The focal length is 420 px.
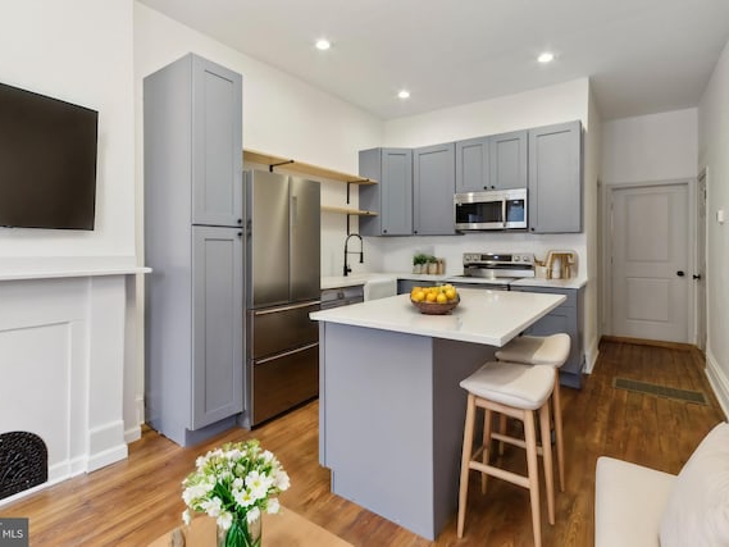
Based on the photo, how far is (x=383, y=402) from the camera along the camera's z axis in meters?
1.95

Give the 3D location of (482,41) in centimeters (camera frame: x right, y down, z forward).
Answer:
(93, -184, 335)

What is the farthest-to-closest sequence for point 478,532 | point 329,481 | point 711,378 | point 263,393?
point 711,378 > point 263,393 > point 329,481 > point 478,532

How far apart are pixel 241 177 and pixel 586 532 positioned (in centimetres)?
273

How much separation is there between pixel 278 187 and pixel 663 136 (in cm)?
499

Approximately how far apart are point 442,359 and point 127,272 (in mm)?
1809

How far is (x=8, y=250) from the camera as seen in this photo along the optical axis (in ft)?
6.49

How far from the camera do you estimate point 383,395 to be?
195 centimetres

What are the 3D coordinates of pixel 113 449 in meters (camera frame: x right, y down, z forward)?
(-1.47, 1.03, 2.39)

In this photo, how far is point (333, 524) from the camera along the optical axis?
1901mm

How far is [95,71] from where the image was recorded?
7.52ft

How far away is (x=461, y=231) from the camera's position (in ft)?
15.3

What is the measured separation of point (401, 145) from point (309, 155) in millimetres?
1561

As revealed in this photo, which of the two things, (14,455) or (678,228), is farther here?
(678,228)

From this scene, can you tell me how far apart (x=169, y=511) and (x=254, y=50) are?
3.36 meters

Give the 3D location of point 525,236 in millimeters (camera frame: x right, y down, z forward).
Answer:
(1734, -399, 4573)

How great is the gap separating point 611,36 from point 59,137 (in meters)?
3.87

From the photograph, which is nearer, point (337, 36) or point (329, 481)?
point (329, 481)

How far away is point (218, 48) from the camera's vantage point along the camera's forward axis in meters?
3.31

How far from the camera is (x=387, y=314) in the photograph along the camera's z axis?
202 centimetres

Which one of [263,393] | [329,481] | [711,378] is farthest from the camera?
[711,378]

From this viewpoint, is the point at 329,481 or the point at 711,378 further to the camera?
the point at 711,378

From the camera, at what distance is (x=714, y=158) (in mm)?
4013
